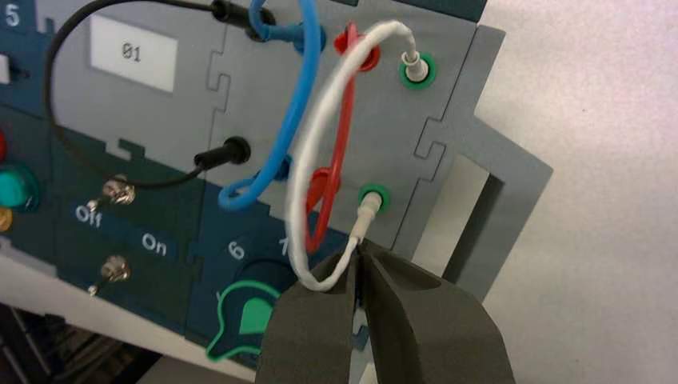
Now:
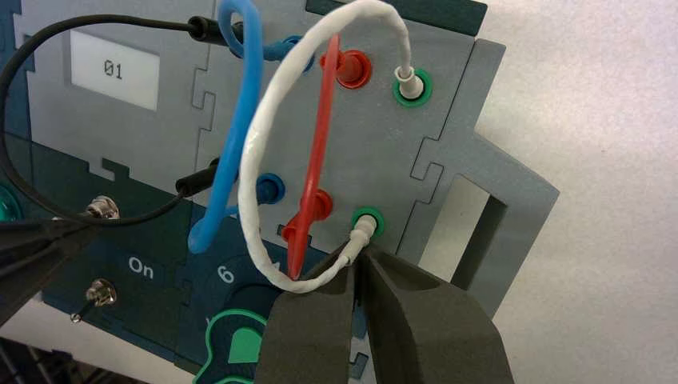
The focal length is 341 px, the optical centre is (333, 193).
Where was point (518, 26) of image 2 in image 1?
[519, 13]
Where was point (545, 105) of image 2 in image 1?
[542, 89]
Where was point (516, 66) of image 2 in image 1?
[515, 51]
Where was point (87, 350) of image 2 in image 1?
[93, 319]
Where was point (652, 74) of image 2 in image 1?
[644, 62]
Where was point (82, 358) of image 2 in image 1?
[84, 326]
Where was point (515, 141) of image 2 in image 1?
[512, 123]
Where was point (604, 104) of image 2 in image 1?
[597, 90]
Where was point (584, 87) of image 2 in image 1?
[579, 73]
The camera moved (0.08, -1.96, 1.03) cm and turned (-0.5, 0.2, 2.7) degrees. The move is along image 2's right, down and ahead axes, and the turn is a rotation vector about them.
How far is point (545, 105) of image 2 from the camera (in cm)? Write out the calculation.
In image 1: (542, 89)
Lens distortion: small
With the camera's turn undone = (542, 89) rotated by (0.5, -0.2, -2.7) degrees = (536, 76)
Disparity in y = 76 - 105 = -29 px
Pixels from centre = 76 - 193 = -117 px
Depth = (focal length * move down - pixels from centre * move ahead) / disparity = (341 * (-1.96) - (-117) * 1.03) / (-29) = (-668.36 - (-120.51)) / (-29) = -547.85 / (-29) = 18.9 cm
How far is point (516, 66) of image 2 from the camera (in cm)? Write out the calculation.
In image 1: (515, 51)
Lens distortion: small
With the camera's turn undone = (515, 51) rotated by (0.5, -0.2, -2.7) degrees = (507, 39)
Disparity in y = 39 - 66 = -27 px
Pixels from centre = 39 - 193 = -154 px
Depth = (focal length * move down - pixels from centre * move ahead) / disparity = (341 * (-1.96) - (-154) * 1.03) / (-27) = (-668.36 - (-158.62)) / (-27) = -509.74 / (-27) = 18.9 cm
